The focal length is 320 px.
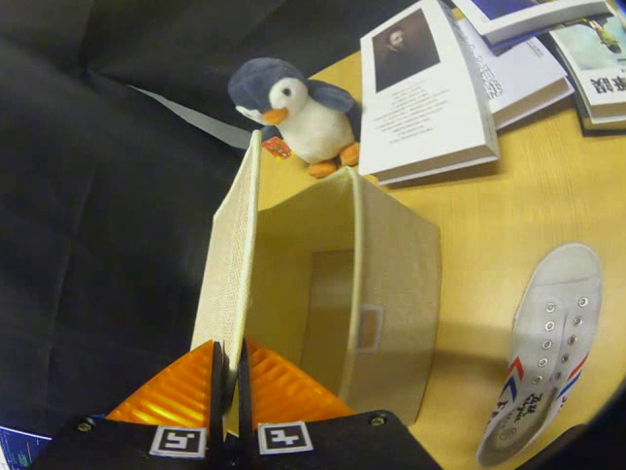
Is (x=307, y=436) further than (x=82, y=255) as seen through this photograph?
No

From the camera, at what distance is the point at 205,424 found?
75mm

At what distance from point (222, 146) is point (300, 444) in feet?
3.498

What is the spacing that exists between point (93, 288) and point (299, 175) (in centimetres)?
63.6

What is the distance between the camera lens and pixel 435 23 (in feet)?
0.935

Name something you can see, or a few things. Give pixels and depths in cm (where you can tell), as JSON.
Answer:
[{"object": "wooden table", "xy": [529, 210]}, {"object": "white shoe", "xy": [544, 347]}, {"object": "plush penguin", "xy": [297, 111], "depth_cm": 37.9}, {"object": "storage box", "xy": [374, 278], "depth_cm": 21.4}]

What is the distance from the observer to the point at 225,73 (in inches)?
26.48

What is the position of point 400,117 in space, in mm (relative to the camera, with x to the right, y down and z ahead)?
(106, -147, 330)

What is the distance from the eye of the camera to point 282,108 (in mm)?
362

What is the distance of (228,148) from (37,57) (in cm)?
73.9

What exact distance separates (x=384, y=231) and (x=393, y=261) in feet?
0.090

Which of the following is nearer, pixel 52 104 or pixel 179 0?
pixel 179 0

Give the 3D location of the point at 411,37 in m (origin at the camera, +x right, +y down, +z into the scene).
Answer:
(0.148, -0.277, 0.320)

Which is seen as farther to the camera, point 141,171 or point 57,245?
point 141,171

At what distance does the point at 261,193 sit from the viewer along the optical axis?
652 mm

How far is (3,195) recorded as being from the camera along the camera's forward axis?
0.510 meters

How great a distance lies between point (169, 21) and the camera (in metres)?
0.483

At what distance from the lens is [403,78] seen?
1.090 ft
